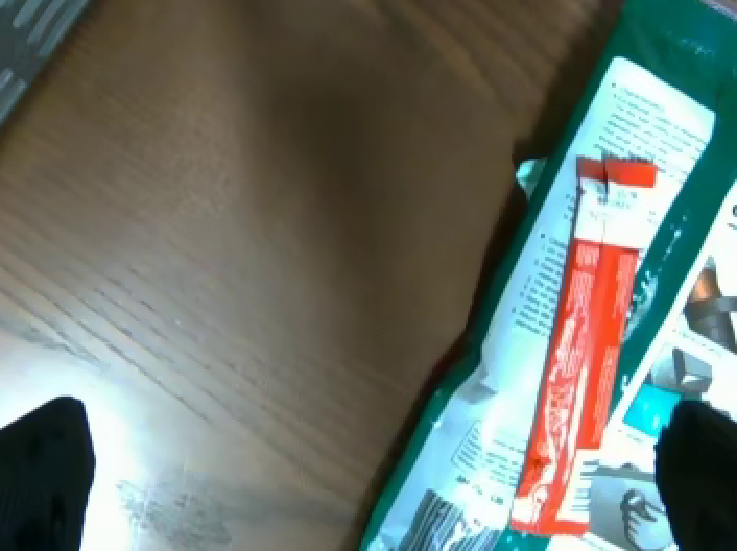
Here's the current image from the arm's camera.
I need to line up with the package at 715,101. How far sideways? 5.5 inches to the right
